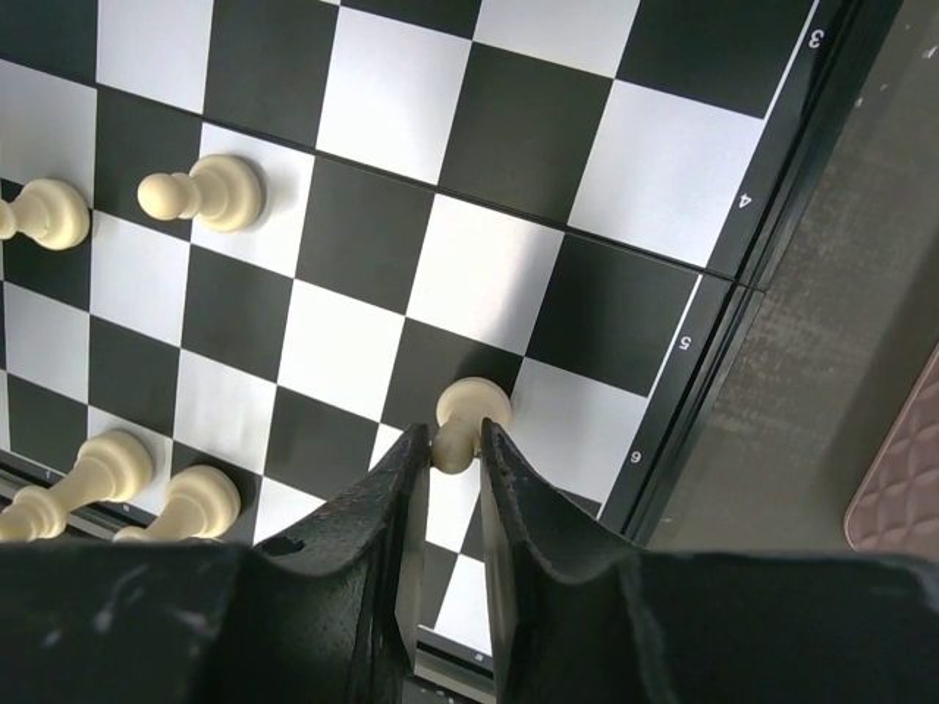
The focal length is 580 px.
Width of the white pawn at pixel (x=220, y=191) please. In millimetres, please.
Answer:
18 millimeters.
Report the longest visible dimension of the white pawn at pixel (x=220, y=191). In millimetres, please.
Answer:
32 millimeters.
